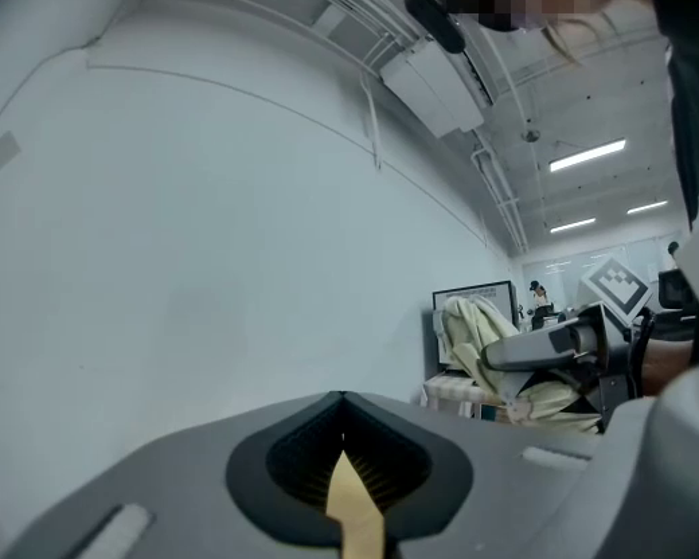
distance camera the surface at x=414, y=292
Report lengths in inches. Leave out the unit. 45.8
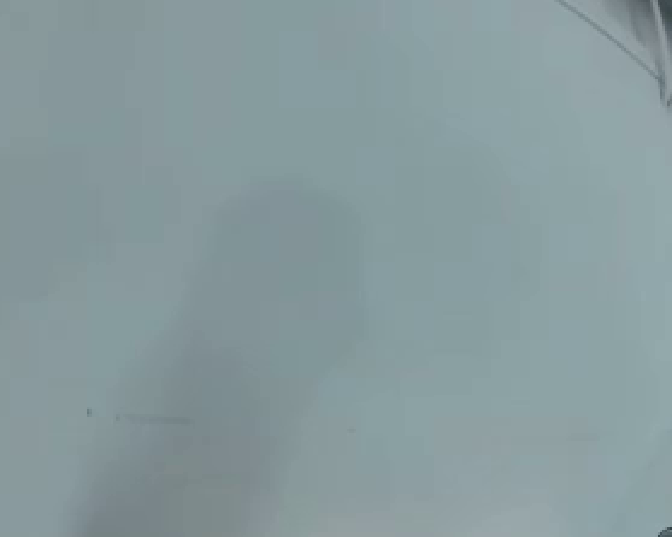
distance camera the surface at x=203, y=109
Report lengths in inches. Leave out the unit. 21.6
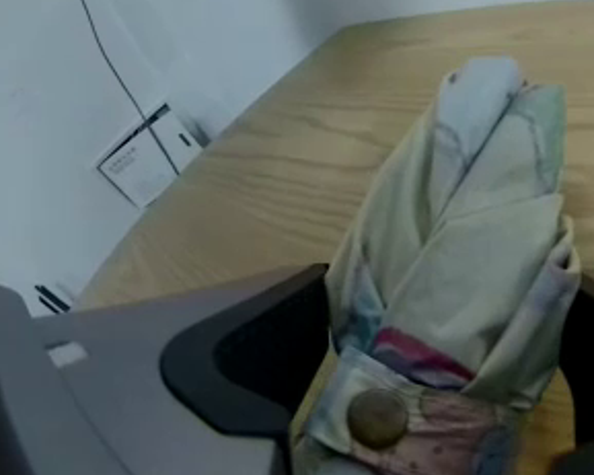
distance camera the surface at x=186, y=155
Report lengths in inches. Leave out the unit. 39.1
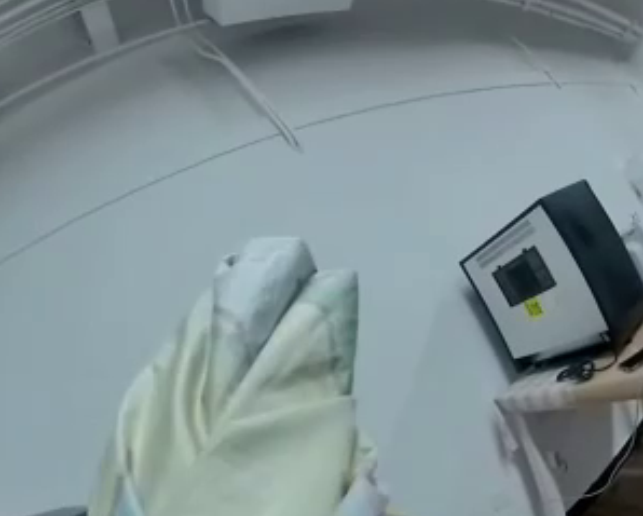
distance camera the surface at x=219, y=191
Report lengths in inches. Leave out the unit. 51.7
